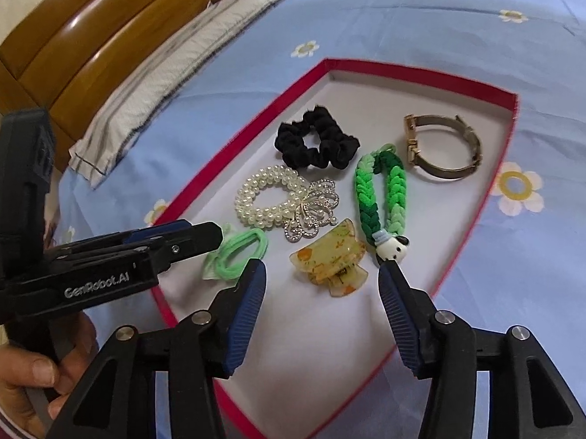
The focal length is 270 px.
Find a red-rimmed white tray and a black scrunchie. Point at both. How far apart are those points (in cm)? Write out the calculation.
Red-rimmed white tray: pixel (317, 347), depth: about 14.0 cm
Black scrunchie: pixel (336, 149), depth: about 20.0 cm
Gap across the image: about 12.3 cm
Depth gap = 20.0 - 14.0 = 6.0 cm
Distance = sqrt(gap across the image^2 + depth gap^2) = sqrt(12.3^2 + 6.0^2) = 13.7 cm
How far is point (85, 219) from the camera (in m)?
0.338
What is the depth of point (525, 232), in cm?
13.3
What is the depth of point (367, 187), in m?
0.176
